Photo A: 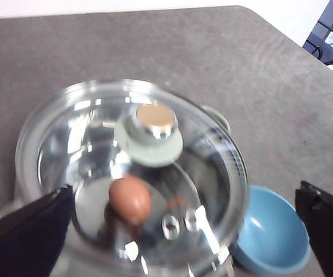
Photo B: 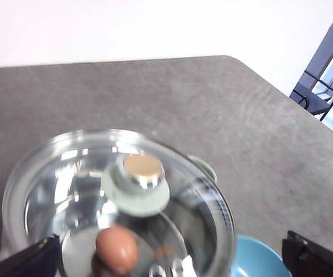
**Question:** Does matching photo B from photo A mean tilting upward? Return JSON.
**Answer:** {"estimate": "yes"}

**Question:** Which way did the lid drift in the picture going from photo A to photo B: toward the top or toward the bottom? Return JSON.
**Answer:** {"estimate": "toward the bottom"}

